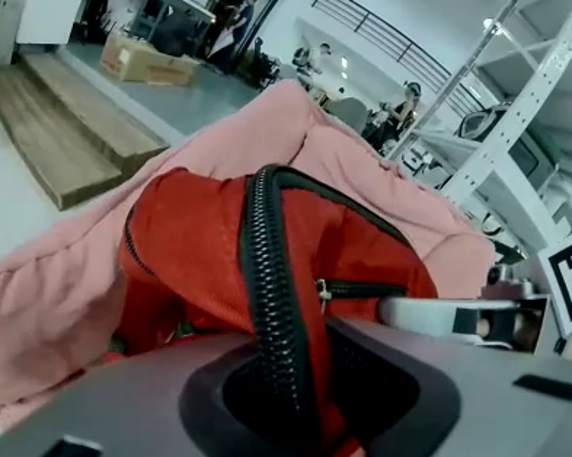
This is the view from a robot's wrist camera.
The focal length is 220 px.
1. Pixel (494, 275) and pixel (481, 307): which is further from the camera?
[A] pixel (481, 307)
[B] pixel (494, 275)
[B]
2. What's the distance to pixel (347, 143) from the camera position?
[A] 642 mm
[B] 168 mm
[C] 262 mm
[D] 411 mm
[D]
3. Which object, pixel (501, 120) or pixel (390, 72), has more distance to the camera?
[A] pixel (501, 120)
[B] pixel (390, 72)
[B]
4. Depth reading at pixel (268, 26)?
[A] 3604 mm
[B] 1935 mm
[A]
5. How far back from the lens is pixel (213, 41)?
[A] 3212 mm
[B] 6573 mm
[A]
